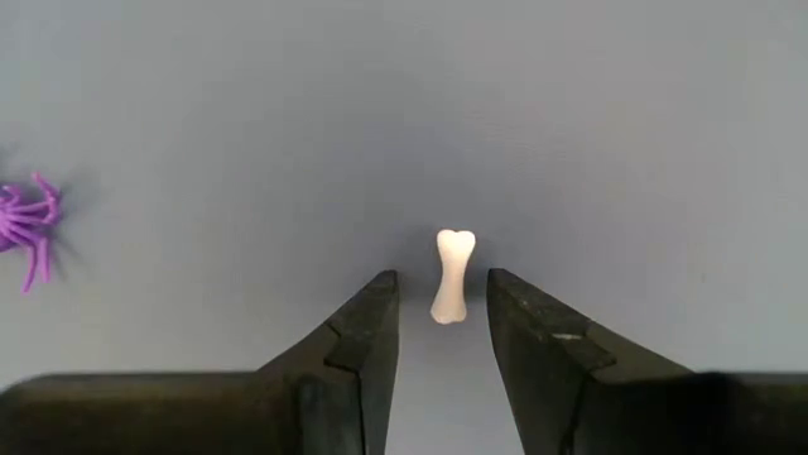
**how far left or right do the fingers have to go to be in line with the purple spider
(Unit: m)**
Left: 0.103 metres.

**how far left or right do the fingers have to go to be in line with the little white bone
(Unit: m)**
Right: 0.002 metres.

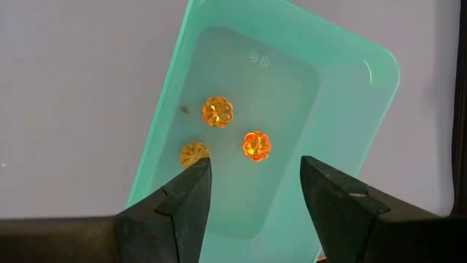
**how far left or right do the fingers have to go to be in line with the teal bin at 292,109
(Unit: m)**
Right: 0.039 metres.

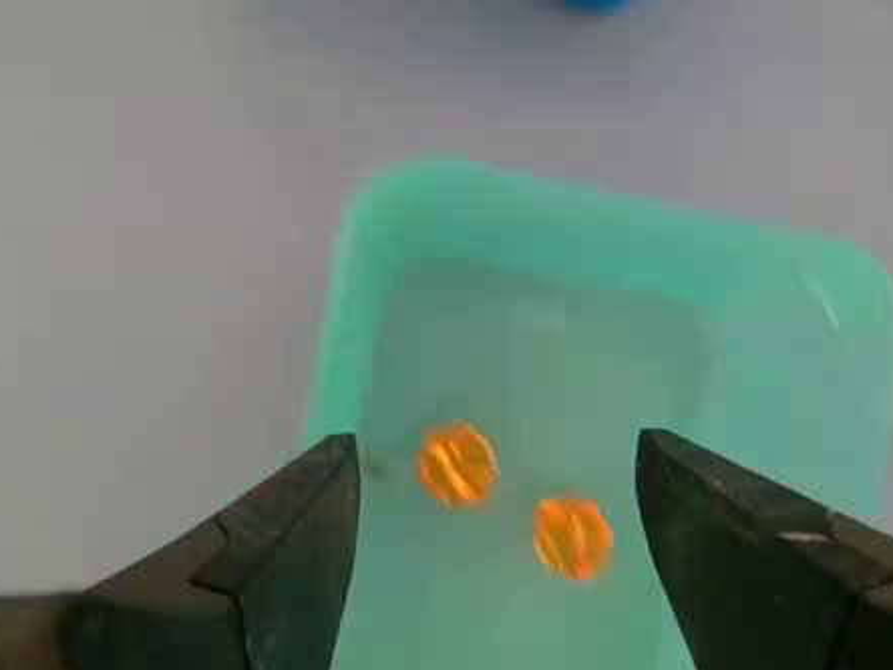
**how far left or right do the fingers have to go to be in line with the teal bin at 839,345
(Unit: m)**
Right: 0.089 metres.

